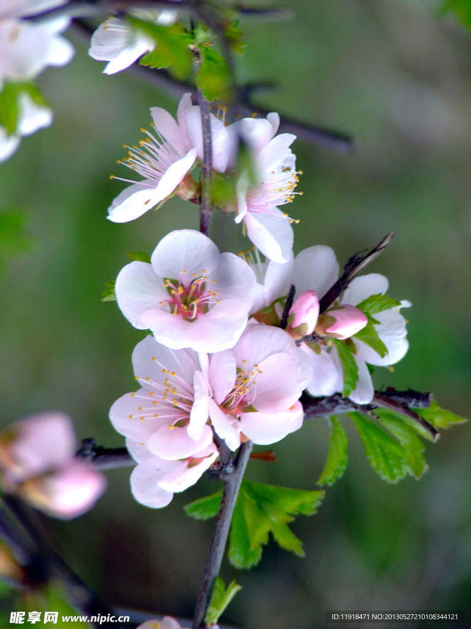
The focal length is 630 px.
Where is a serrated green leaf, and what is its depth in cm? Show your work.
Pixel: (260, 519)
Endpoints: (187, 514), (316, 508)
Apparent span = √((316 - 187)² + (514 - 508)²) = 129 px
Physical span ≈ 2.5 cm
Depth = focal length × physical span / apparent span = 630 × 2.5 / 129 = 12.2 cm
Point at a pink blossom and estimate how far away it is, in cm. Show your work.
Pixel: (266, 185)
Endpoints: (262, 118), (271, 259)
Apparent span = √((271 - 262)² + (259 - 118)²) = 141 px
Physical span ≈ 2.4 cm
Depth = focal length × physical span / apparent span = 630 × 2.4 / 141 = 10.7 cm
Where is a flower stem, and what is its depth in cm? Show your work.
Pixel: (205, 164)
Endpoints: (200, 89), (206, 235)
Apparent span = √((206 - 200)² + (235 - 89)²) = 146 px
Physical span ≈ 2.2 cm
Depth = focal length × physical span / apparent span = 630 × 2.2 / 146 = 9.5 cm
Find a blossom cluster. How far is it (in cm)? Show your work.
Pixel: (231, 311)
Endpoints: (212, 465), (240, 120)
Apparent span = √((240 - 212)² + (465 - 120)²) = 346 px
Physical span ≈ 5.8 cm
Depth = focal length × physical span / apparent span = 630 × 5.8 / 346 = 10.6 cm
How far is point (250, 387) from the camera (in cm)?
10.9
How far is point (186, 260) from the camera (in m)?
0.108
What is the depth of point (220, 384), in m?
0.103
